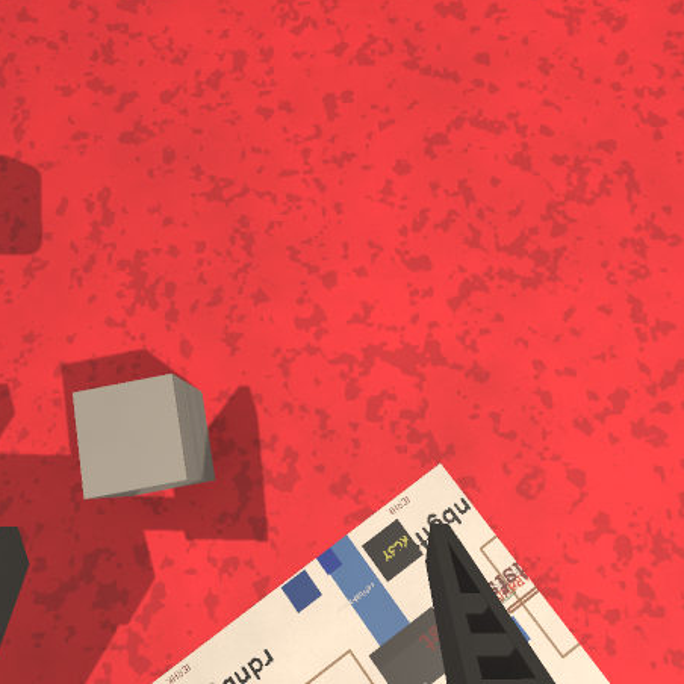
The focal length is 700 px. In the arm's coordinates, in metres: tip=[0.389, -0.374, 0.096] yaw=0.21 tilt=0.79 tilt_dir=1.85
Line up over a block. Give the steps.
Block: pixel (141, 438)
Where the gripper would land, going straight down: (283, 515)
Error right in the image ≈ -0.039 m
Error up in the image ≈ 0.026 m
Image right, in the arm's axes = (cos(yaw), sin(yaw)) = (cos(0.21), sin(0.21)) = (0.978, 0.208)
Image up, in the arm's axes = (-sin(yaw), cos(yaw)) = (-0.208, 0.978)
Move = error right × image right + error up × image up = -0.039 × (0.978, 0.208) + 0.026 × (-0.208, 0.978) = (-0.044, 0.017) m
Goal = tip + move = (0.389, -0.374) + (-0.044, 0.017) = (0.345, -0.357) m
Distance to move = √((-0.044)² + 0.017²) = 0.047 m
Lined up before the move (within 0.02 m)? 0.047 ≥ 0.02, so no
